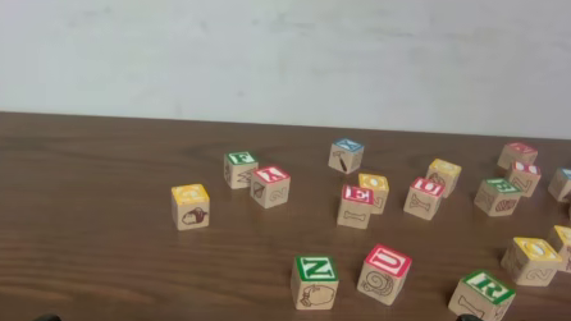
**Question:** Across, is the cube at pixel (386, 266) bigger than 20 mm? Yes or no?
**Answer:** Yes

